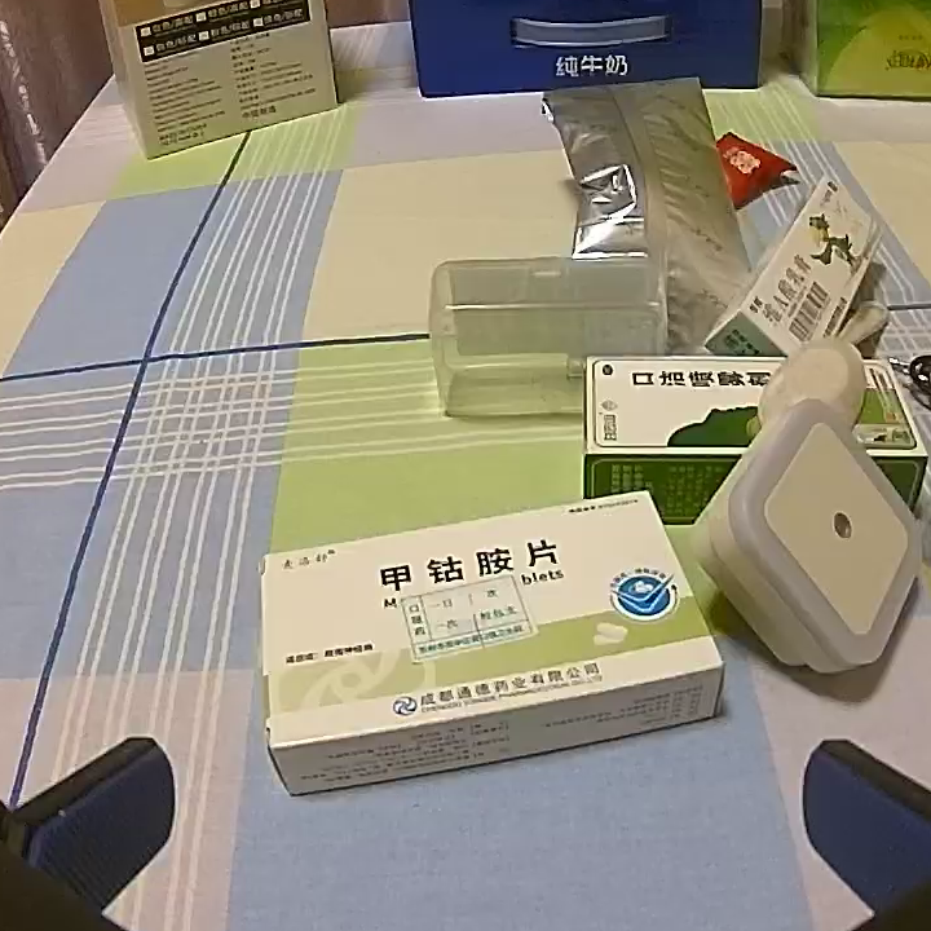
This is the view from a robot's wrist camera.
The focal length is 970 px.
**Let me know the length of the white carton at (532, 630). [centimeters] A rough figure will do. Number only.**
12

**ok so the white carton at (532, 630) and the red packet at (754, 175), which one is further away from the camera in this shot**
red packet

